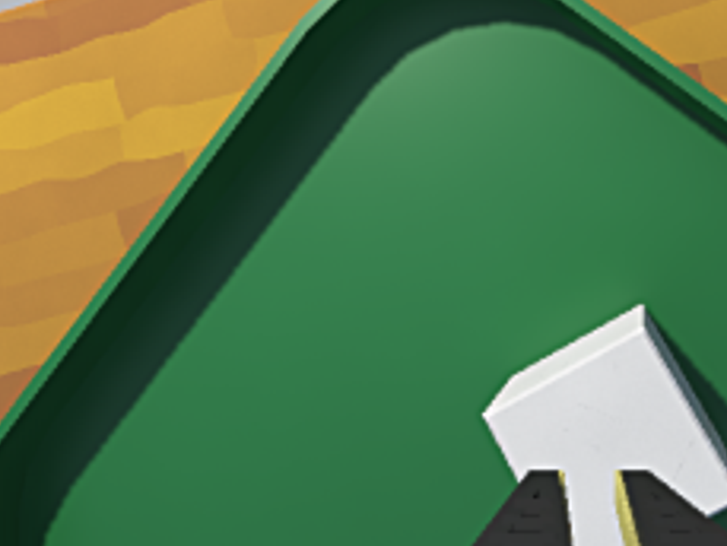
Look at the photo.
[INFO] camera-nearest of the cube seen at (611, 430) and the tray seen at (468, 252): the cube
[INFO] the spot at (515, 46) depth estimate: 0.221 m
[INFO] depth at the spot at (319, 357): 0.252 m
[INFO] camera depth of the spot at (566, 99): 0.216 m
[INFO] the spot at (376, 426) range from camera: 0.246 m
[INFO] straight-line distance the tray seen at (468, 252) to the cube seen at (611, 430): 0.075 m
